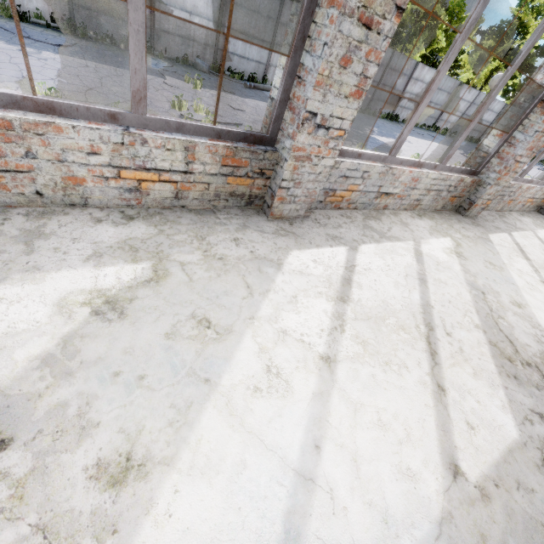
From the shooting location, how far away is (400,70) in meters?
19.4

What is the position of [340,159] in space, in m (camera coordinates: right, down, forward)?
(0.83, -1.36, 3.29)

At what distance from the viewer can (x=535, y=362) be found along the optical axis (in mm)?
2754

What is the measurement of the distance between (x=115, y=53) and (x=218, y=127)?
41.8ft

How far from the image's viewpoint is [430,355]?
237cm

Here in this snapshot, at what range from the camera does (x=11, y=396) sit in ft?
4.33

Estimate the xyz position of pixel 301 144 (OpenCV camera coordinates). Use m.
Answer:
(0.28, -1.24, 2.64)

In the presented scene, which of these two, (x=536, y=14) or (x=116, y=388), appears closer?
(x=116, y=388)

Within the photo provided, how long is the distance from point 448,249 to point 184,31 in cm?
1574

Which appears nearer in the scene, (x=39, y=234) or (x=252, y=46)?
(x=39, y=234)

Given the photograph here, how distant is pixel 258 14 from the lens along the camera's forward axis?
1366 centimetres

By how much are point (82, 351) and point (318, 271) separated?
6.60ft

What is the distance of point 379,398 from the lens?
192 cm

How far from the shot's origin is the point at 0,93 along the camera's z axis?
1771 millimetres

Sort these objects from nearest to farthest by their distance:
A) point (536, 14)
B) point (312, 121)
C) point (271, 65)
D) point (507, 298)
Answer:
point (312, 121) → point (507, 298) → point (271, 65) → point (536, 14)

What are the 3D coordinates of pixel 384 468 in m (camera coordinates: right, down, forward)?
(0.66, 1.15, 1.59)

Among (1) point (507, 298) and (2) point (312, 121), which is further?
(1) point (507, 298)

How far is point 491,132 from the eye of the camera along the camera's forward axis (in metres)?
4.89

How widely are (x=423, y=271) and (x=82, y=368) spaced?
139 inches

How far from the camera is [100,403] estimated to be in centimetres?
141

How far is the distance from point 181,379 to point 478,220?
642cm

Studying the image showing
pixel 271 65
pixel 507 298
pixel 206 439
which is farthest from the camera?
pixel 271 65

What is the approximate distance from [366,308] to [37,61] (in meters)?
11.2
